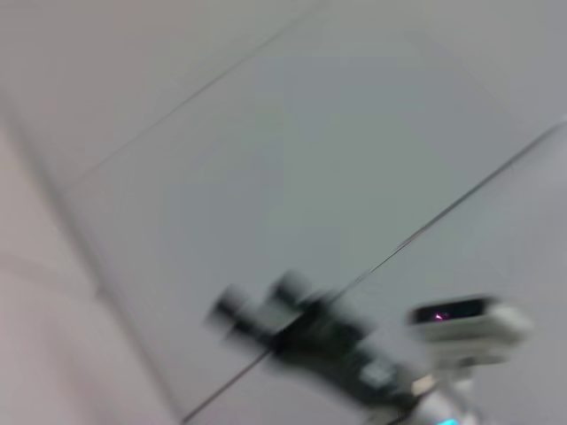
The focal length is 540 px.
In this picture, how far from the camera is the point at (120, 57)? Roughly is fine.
Approximately 34 inches
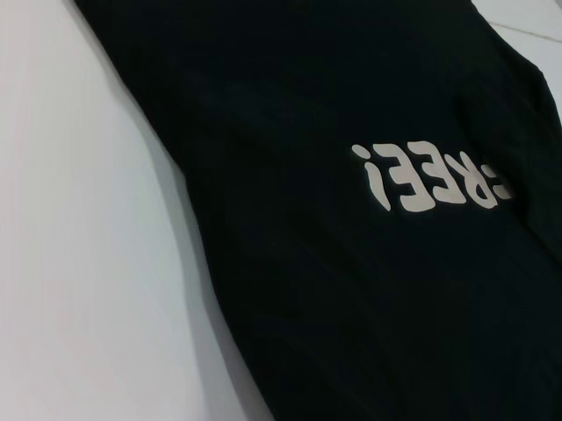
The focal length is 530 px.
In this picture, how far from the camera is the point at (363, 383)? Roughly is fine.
Approximately 9 inches
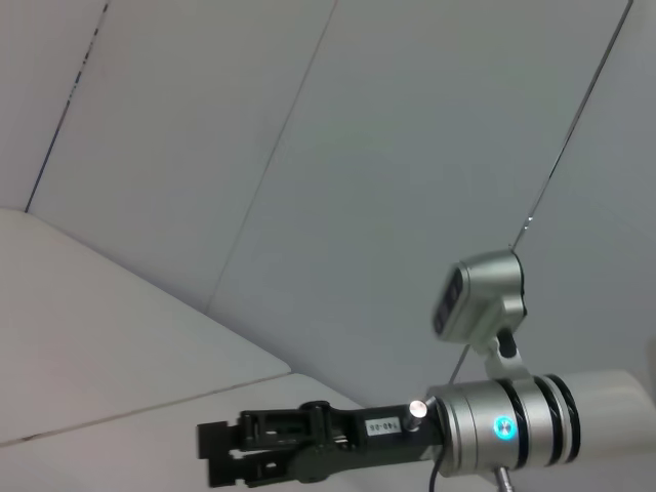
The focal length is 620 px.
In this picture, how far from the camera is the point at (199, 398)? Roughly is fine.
Approximately 26 inches
